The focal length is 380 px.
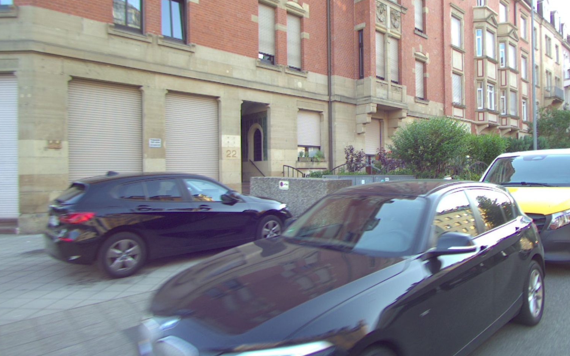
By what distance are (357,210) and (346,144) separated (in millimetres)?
12239

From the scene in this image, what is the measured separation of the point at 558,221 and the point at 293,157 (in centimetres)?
1000

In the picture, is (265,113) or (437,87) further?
(437,87)

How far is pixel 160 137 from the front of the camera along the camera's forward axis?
36.5 feet

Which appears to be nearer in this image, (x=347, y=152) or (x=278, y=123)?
(x=278, y=123)

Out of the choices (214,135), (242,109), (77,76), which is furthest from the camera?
(242,109)

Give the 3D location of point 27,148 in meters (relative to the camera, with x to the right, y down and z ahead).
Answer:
(-6.15, -0.68, 9.20)

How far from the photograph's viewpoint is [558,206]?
16.9 feet

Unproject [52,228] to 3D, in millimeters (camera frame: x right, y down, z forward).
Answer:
(-3440, 723, 5722)

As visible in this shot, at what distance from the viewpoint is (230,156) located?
1269 cm

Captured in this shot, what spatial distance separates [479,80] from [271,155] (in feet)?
63.0

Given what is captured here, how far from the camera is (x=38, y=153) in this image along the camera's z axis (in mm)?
9248

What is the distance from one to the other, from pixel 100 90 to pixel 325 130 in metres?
8.54

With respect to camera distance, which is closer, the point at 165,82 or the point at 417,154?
the point at 417,154

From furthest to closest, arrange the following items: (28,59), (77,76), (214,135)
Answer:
(214,135) > (77,76) > (28,59)

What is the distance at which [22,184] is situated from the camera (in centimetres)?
923

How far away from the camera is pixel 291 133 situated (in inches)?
567

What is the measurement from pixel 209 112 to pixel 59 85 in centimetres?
429

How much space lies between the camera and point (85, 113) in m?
10.1

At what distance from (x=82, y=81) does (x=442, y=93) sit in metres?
19.8

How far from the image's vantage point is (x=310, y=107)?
1504 cm

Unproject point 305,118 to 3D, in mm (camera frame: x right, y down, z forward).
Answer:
(874, -2340, 15194)

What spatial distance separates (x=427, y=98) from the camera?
68.8 ft
